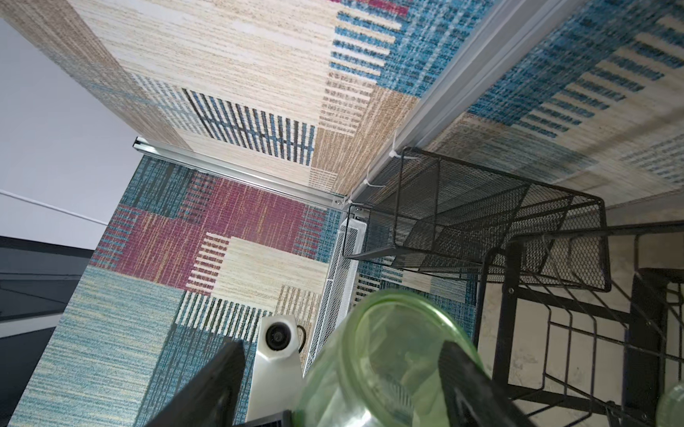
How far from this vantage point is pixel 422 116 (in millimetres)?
277

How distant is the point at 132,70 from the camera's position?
1.279 feet

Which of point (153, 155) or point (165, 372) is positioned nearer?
point (165, 372)

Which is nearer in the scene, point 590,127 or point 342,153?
point 590,127

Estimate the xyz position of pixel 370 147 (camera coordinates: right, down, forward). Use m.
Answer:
(0.050, -0.109, 0.461)

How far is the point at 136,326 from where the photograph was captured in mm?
589

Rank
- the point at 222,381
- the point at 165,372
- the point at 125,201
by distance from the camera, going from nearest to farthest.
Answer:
the point at 222,381 → the point at 165,372 → the point at 125,201

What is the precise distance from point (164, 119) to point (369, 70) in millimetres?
447

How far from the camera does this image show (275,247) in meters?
0.689

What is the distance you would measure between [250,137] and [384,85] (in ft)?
0.987

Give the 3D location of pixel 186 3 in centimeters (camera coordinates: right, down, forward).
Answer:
(-16.2, -20.5, 26.7)

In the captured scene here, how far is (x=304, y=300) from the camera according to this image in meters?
0.675

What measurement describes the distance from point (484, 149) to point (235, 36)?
375 mm

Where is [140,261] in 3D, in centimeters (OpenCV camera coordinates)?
(-47.4, 10.5, 62.0)

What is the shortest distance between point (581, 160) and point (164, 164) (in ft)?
2.830

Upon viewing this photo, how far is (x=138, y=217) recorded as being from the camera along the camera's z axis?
0.640m

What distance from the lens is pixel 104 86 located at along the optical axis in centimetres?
45.0

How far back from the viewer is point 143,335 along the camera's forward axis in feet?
1.931

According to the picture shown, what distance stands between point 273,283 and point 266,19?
21.32 inches

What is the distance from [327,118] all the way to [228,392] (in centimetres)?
37.5

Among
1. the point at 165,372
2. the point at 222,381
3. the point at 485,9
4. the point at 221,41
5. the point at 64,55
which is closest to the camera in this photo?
the point at 222,381

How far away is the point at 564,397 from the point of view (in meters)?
0.288
